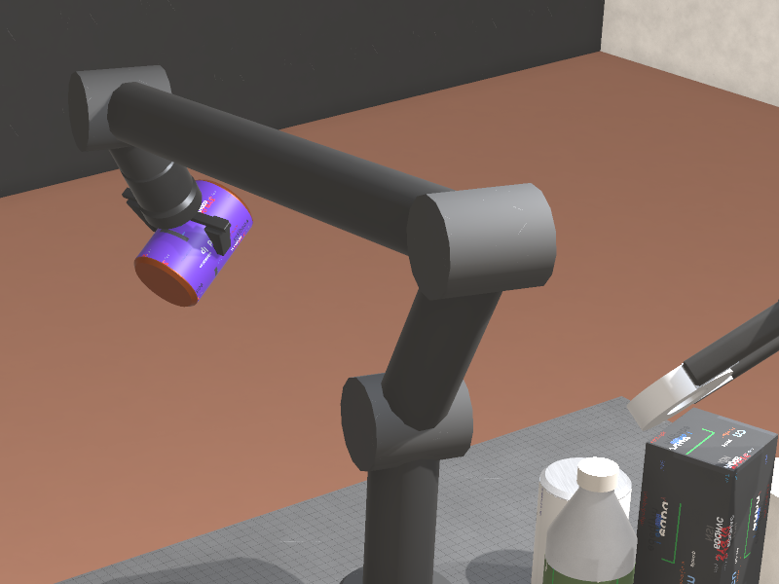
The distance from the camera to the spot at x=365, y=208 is 1.48m.
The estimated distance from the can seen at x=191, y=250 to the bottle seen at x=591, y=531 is 0.64m.
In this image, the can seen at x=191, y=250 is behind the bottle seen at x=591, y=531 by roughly 0.50m.
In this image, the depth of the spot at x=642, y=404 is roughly 1.35m.
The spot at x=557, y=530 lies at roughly 1.51m from the camera.
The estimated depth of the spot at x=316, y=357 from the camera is 4.16m.
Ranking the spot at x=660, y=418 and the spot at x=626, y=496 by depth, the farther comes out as the spot at x=626, y=496.
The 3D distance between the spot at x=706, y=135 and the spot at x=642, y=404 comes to 4.31m.
